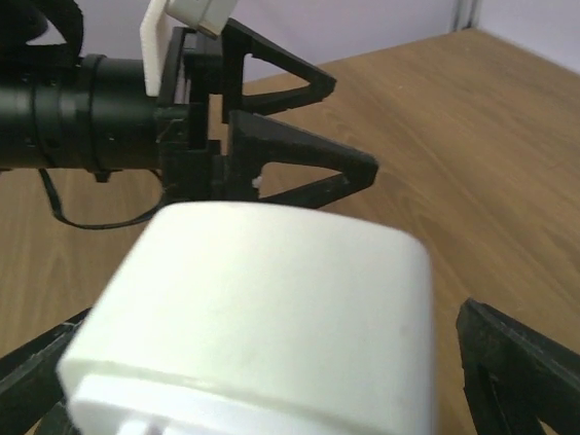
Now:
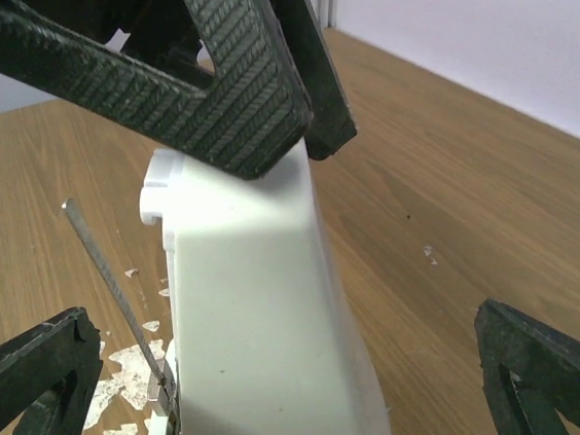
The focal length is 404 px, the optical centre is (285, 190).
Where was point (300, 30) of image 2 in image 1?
moved
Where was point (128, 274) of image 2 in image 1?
hidden
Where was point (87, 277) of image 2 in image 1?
hidden
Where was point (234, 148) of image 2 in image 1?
moved
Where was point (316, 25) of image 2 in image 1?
moved
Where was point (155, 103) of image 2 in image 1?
moved
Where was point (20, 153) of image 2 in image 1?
hidden
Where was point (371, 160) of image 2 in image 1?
[550, 229]
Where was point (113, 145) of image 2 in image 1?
hidden
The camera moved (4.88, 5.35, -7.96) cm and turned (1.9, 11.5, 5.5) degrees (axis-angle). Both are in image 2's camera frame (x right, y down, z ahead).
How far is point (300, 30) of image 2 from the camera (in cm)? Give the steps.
Match in image 1: it moved, so can't triangulate
Depth by eye ≈ 10.5 cm
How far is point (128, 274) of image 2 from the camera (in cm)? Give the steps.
Match in image 1: hidden, so can't triangulate
Depth by eye ≈ 30.5 cm
